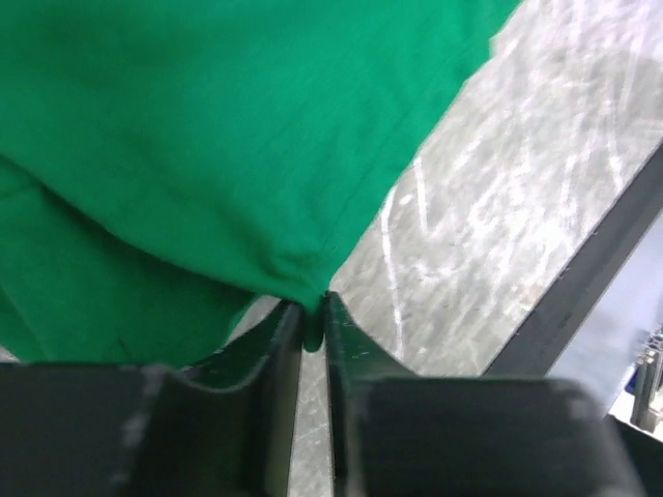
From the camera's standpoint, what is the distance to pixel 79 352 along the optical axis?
0.12 m

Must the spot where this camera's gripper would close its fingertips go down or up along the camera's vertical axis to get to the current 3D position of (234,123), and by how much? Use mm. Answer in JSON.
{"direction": "up", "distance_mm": 59}

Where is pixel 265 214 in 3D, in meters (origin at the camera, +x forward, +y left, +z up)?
(0.144, 0.023, 0.013)

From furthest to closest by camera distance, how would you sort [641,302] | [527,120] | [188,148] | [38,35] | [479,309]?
[641,302], [479,309], [527,120], [188,148], [38,35]

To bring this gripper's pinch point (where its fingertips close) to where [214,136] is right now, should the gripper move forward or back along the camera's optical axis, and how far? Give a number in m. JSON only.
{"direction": "back", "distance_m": 0.022}

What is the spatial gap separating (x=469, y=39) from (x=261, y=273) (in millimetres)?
146

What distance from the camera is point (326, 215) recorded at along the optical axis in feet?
0.54

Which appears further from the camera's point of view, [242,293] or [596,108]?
[596,108]

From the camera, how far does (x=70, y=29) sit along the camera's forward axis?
0.10 metres

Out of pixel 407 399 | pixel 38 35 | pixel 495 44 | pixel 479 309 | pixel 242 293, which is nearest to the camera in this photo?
pixel 407 399

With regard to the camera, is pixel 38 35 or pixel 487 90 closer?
pixel 38 35

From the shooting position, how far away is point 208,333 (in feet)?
0.49

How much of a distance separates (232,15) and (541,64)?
21.7 cm

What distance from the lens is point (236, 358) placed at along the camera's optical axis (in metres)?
0.08

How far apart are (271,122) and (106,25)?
0.05 meters

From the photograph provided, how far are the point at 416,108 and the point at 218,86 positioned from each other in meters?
0.09

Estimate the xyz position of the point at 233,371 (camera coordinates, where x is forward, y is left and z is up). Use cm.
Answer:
(7.7, 1.8, -2.3)

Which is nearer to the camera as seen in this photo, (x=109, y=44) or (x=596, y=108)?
(x=109, y=44)

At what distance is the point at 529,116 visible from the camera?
0.875 ft

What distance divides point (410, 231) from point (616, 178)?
297 millimetres

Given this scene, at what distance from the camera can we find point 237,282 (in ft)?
0.47

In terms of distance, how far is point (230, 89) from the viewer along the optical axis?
12.7 cm

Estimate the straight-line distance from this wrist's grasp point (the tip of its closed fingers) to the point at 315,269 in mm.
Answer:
18

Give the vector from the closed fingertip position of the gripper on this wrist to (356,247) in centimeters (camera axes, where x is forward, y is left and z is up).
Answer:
(6.2, -2.0, 1.9)

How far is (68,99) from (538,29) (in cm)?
25.5

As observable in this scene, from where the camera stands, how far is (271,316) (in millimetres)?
117

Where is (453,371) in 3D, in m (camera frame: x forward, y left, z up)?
(0.325, -0.099, -0.096)
